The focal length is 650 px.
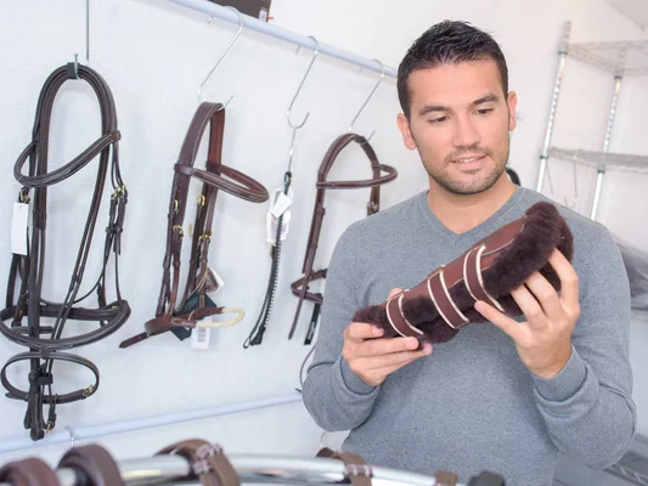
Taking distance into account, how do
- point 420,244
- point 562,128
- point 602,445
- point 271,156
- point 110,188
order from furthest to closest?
point 562,128 → point 271,156 → point 110,188 → point 420,244 → point 602,445

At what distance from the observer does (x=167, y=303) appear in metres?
1.28

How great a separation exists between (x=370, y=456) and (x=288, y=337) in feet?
2.03

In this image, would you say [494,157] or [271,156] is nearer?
[494,157]

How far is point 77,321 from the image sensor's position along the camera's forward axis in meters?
1.26

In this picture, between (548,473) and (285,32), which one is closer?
(548,473)

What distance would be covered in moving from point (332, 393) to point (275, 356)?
2.22 ft

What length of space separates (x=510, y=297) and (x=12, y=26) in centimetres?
94

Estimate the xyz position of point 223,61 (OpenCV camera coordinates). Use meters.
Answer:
(-0.21, -0.39, 1.39)

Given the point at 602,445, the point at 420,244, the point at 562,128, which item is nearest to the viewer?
the point at 602,445

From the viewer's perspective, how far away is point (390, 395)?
3.32ft

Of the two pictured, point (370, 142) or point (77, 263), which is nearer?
point (77, 263)

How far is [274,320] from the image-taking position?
1608 mm

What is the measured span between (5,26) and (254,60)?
1.69 feet

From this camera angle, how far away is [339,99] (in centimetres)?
164

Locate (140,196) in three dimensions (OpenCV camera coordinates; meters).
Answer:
(-0.37, -0.09, 1.31)

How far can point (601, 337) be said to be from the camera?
874 millimetres

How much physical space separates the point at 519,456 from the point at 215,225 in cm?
81

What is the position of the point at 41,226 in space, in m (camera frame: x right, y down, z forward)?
(-0.47, -0.03, 1.10)

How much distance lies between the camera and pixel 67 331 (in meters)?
1.26

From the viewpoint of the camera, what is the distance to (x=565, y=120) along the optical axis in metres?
2.40

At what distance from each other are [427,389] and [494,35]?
144 cm

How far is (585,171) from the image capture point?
2520 millimetres
